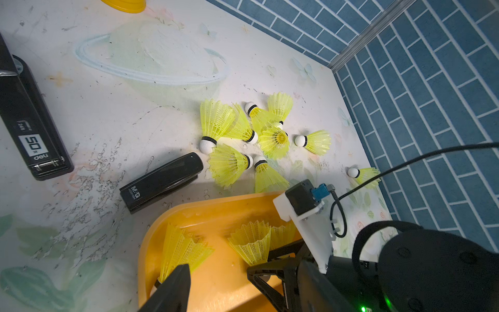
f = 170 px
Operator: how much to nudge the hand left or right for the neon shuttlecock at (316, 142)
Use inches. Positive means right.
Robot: +7.1
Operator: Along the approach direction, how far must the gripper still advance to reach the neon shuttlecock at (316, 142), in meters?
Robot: 0.351
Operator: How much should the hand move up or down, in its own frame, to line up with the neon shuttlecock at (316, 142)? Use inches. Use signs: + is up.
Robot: -2.2
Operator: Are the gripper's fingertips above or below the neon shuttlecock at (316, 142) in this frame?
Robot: below
